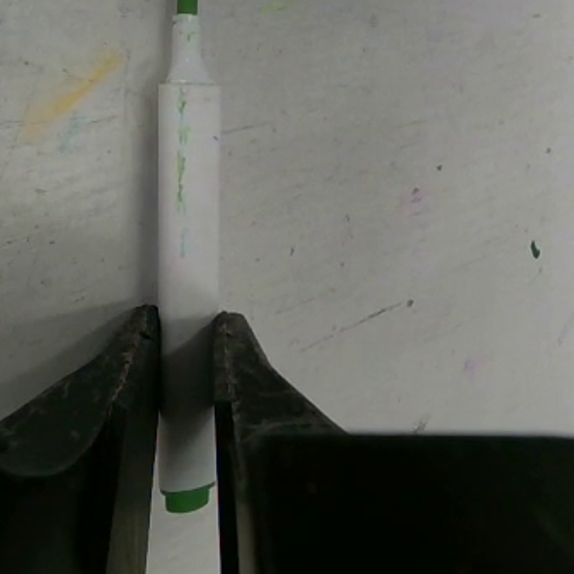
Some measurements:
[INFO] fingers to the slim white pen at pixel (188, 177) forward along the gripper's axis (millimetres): 18
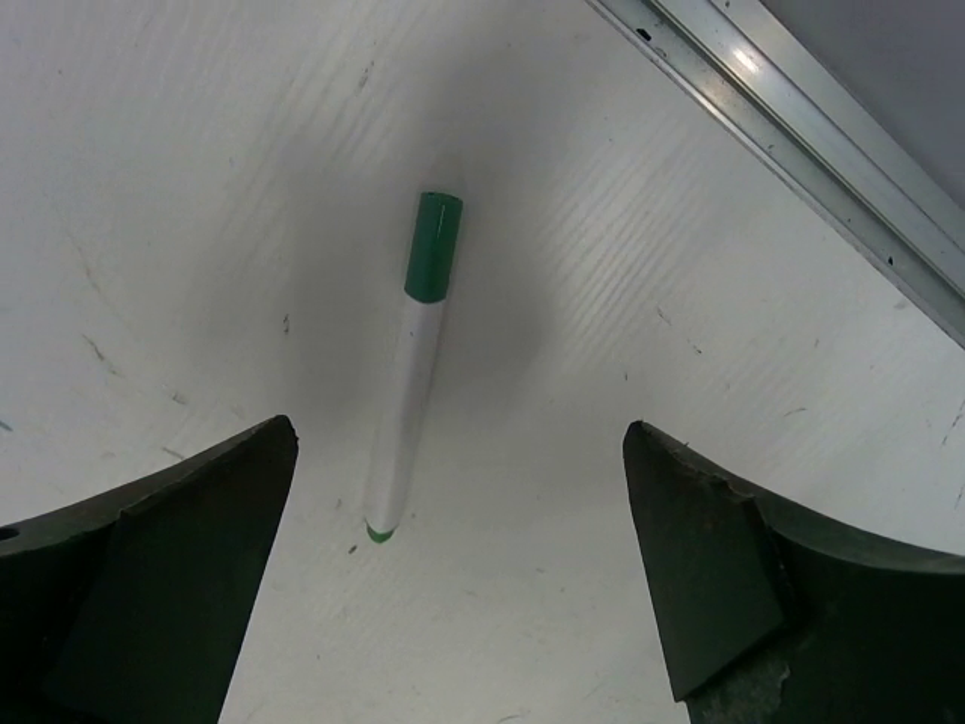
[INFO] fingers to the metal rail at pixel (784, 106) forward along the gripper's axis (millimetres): 90
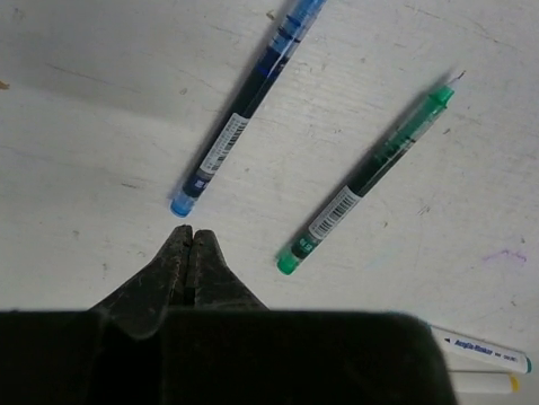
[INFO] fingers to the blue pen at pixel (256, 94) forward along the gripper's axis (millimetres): 54
